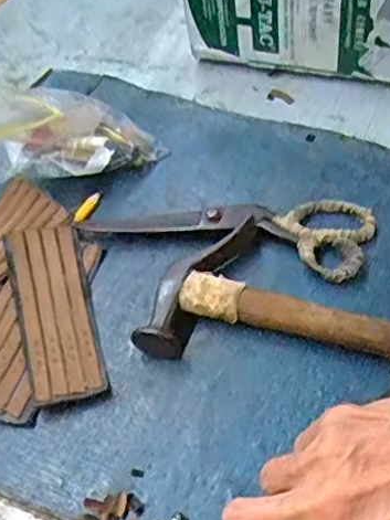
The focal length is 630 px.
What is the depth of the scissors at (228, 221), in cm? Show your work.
Edge pixels: (86, 221), (359, 271)
Actual size across the view ≈ 21.3 cm
Size in the image = √((359 − 86)² + (271 − 221)²) = 278 px
Depth = focal length × actual size ÷ size in the image = 630 × 21.3 ÷ 278 = 48.3 cm
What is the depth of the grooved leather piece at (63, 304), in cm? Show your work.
Edge pixels: (38, 228), (72, 401)
Actual size across the view ≈ 12.3 cm
Size in the image = √((72 − 38)² + (401 − 228)²) = 176 px
Depth = focal length × actual size ÷ size in the image = 630 × 12.3 ÷ 176 = 44.0 cm
